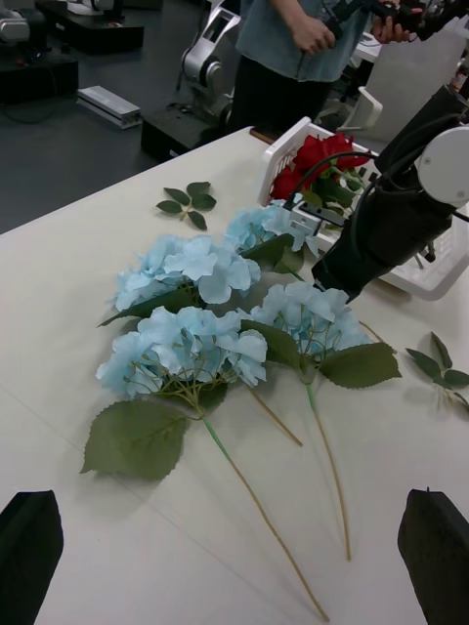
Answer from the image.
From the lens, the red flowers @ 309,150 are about 672 mm away.
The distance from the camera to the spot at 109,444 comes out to 341 mm.
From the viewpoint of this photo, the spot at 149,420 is 384 mm away.
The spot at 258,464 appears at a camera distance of 392 mm.
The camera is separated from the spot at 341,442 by 433 mm.
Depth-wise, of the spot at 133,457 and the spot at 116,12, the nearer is the spot at 133,457.
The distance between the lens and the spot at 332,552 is 353 mm.
